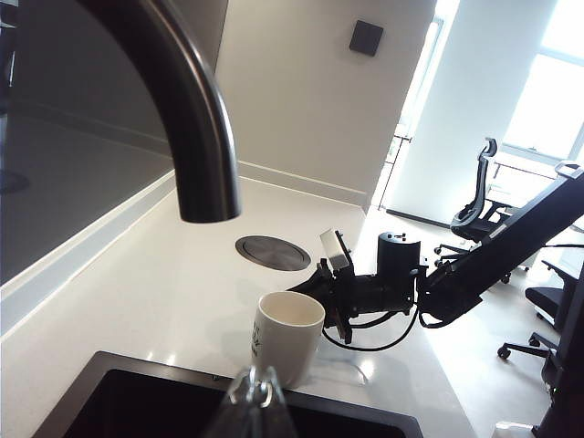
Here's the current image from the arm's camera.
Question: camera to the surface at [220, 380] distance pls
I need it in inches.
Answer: About 19.4 inches.

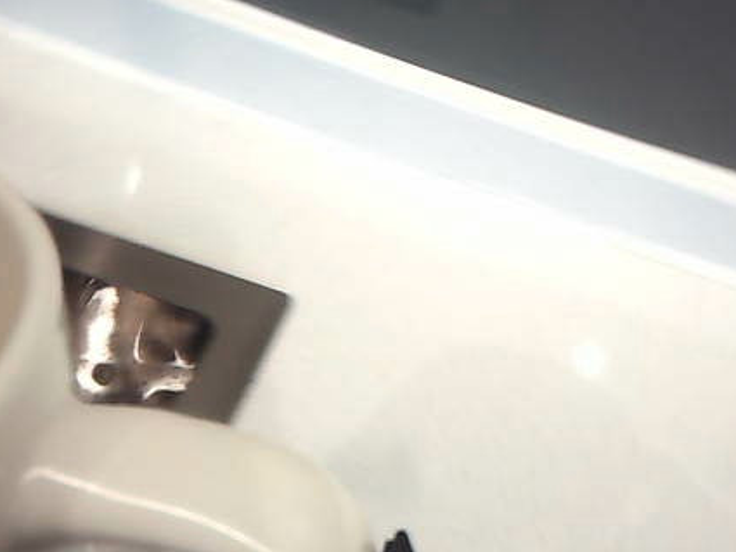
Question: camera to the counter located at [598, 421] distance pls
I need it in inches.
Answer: About 13.5 inches.

